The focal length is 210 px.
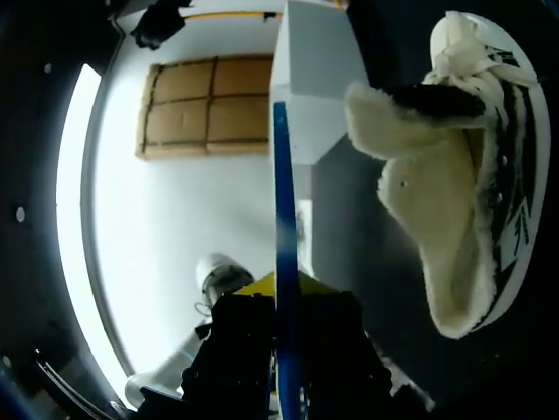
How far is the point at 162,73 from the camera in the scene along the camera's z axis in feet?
4.189

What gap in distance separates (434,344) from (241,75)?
1710 millimetres

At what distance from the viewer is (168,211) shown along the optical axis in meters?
1.433

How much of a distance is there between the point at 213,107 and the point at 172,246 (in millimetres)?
1055

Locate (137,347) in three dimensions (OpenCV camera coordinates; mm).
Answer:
(-1396, 1367, 1400)

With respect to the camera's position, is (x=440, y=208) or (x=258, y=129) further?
(x=258, y=129)

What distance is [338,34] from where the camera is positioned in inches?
11.76

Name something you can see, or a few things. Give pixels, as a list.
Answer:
- shoe [469,160]
- insole [280,190]

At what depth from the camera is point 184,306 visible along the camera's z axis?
146.4 centimetres

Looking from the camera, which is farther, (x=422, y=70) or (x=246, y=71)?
(x=246, y=71)

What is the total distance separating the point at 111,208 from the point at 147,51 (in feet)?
4.986

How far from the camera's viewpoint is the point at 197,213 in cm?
145.6

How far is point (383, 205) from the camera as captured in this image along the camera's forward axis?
29.6 centimetres

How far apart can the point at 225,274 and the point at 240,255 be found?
1.222 metres

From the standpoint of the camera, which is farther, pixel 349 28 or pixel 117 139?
pixel 117 139

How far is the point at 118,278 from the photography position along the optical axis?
1.393 metres

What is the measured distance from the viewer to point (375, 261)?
12.47 inches

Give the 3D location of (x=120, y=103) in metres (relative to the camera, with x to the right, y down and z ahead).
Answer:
(-1.474, -0.935, 1.352)
